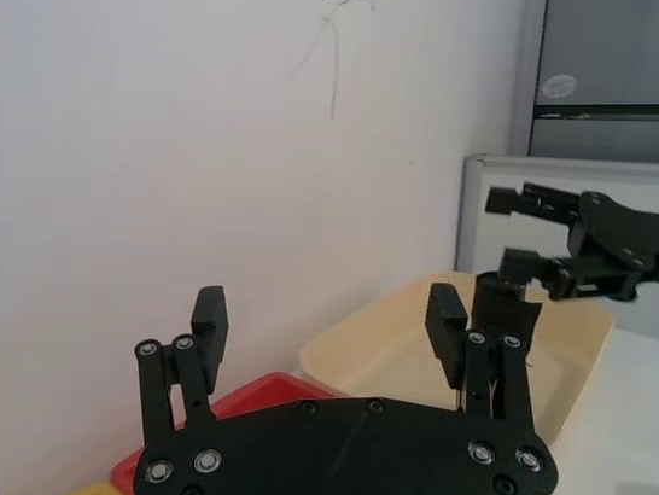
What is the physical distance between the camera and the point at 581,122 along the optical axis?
115.2 centimetres

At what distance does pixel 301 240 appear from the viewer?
1.948 ft

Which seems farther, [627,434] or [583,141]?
[583,141]

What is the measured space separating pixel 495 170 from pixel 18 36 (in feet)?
2.801

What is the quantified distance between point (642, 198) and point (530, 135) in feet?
1.422

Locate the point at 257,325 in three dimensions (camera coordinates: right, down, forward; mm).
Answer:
(-82, 89, 542)

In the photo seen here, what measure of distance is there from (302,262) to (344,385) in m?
0.166

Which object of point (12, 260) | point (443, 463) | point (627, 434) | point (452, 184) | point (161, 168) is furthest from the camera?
point (452, 184)

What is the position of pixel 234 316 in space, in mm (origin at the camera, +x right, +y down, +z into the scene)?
(-101, 74, 505)

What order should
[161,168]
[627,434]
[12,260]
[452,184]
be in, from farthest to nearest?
[452,184] → [627,434] → [161,168] → [12,260]

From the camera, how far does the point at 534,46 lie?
1179 millimetres

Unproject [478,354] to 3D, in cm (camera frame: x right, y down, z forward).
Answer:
(4.7, 3.4, 15.1)

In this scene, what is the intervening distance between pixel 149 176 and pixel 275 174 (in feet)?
0.558

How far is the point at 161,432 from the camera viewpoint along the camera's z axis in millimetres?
131

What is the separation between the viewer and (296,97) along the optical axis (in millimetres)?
534

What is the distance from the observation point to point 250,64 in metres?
0.463

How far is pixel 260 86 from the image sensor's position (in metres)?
0.480

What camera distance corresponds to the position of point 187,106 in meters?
0.407

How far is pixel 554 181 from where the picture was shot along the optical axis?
0.904 metres

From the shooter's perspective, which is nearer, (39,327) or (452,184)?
(39,327)

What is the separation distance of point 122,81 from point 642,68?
3.757 ft

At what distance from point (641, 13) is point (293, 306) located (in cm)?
104.4

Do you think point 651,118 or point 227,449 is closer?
point 227,449
